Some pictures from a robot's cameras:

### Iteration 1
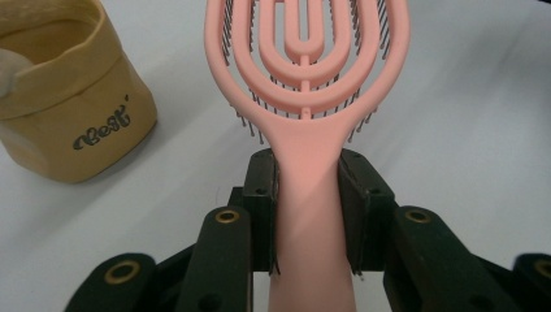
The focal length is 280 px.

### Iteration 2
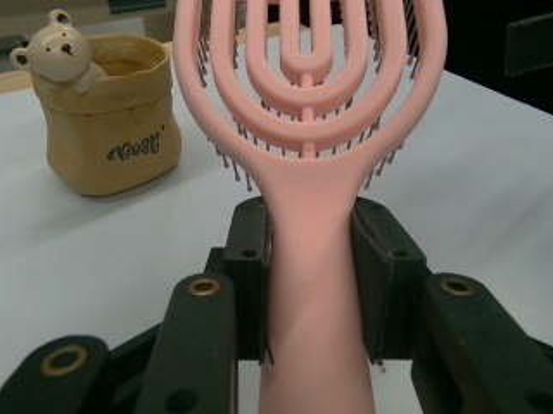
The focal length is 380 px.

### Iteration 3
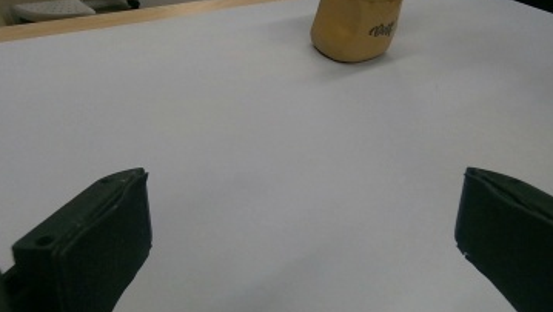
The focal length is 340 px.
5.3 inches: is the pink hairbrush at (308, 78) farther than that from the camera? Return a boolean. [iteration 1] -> false
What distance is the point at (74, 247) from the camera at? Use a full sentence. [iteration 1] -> Along the camera's viewing axis, the point at (74, 247) is 6.1 inches out.
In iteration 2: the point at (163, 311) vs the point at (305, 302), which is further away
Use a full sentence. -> When the point at (163, 311) and the point at (305, 302) are compared by camera distance, the farther is the point at (163, 311).
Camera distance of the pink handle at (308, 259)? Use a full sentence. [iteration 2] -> From the lens, the pink handle at (308, 259) is about 3.1 inches away.
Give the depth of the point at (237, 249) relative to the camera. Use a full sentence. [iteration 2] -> The point at (237, 249) is at a depth of 2.9 inches.
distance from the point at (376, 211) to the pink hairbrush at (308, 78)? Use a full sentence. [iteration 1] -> The estimated distance from the pink hairbrush at (308, 78) to the point at (376, 211) is 1.7 inches.
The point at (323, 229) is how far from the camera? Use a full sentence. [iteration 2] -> Measured from the camera, the point at (323, 229) is 3.2 inches away.
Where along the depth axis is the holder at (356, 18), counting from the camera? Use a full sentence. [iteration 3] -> As far as I can tell, the holder at (356, 18) is 11.9 inches from the camera.
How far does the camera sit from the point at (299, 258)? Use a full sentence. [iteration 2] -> From where the picture was taken, the point at (299, 258) is about 3.2 inches away.
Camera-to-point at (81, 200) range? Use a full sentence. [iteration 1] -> The distance from the camera to the point at (81, 200) is 6.7 inches.
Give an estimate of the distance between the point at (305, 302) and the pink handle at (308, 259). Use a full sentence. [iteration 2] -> The pink handle at (308, 259) lies at a distance from the point at (305, 302) of about 0.4 inches.
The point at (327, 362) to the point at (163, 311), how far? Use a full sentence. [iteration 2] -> The point at (163, 311) lies at a distance from the point at (327, 362) of about 5.1 inches.
